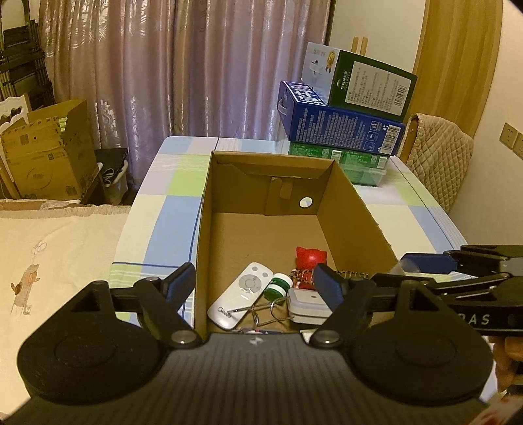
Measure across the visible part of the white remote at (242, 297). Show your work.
Real size ≈ 4.1 cm
Opposite edges: (229, 285), (252, 305)
Size in pixels = √((252 − 229)² + (305 − 285)²) = 30 px
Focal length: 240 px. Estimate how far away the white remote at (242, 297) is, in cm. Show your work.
Distance = focal length × real size ÷ size in pixels = 240 × 4.1 ÷ 30 = 32.8 cm
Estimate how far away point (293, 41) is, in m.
1.184
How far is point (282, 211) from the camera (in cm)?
46.4
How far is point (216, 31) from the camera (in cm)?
110.3
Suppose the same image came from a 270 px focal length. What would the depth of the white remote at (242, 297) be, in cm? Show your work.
Distance = focal length × real size ÷ size in pixels = 270 × 4.1 ÷ 30 = 36.9 cm
